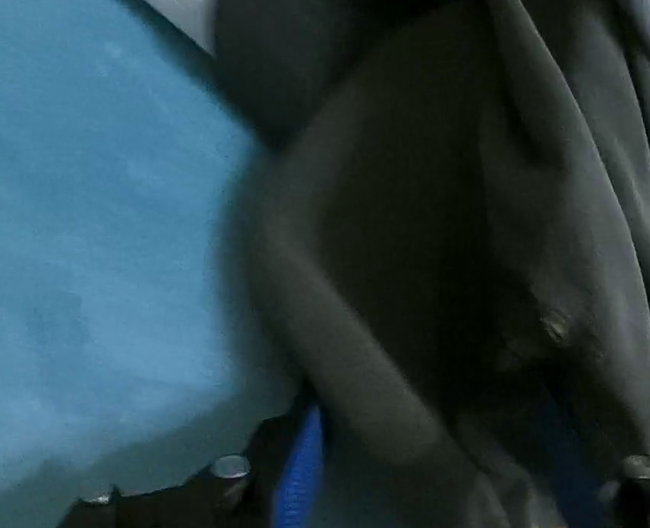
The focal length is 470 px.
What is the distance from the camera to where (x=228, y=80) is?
0.148 metres

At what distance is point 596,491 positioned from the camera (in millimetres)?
68

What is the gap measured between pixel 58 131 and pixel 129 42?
0.038 metres

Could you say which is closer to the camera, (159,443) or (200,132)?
(159,443)

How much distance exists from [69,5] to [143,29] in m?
0.030

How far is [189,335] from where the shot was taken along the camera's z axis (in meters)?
0.135

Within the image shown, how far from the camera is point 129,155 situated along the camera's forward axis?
133 millimetres

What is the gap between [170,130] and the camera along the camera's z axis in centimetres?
14.0

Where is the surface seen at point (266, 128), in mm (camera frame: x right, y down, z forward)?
(-21, -46, 156)

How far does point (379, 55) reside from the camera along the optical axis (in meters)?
0.126

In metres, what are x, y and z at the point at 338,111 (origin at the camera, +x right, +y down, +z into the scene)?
(0.003, -0.042, 0.125)

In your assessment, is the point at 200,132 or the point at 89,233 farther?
the point at 200,132

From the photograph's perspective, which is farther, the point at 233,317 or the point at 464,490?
the point at 233,317

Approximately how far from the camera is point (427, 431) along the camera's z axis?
0.344 ft

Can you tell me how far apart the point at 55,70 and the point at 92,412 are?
0.101 m

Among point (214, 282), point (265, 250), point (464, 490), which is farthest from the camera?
point (214, 282)

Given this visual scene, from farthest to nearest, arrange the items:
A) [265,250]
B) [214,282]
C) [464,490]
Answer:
[214,282] → [265,250] → [464,490]

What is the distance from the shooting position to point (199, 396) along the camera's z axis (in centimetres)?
13.4

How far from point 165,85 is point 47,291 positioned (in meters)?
0.074

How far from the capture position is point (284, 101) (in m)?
0.147

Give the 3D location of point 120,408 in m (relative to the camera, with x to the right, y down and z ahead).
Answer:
(-0.060, 0.040, 0.121)

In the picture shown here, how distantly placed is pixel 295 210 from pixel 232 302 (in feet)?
0.130
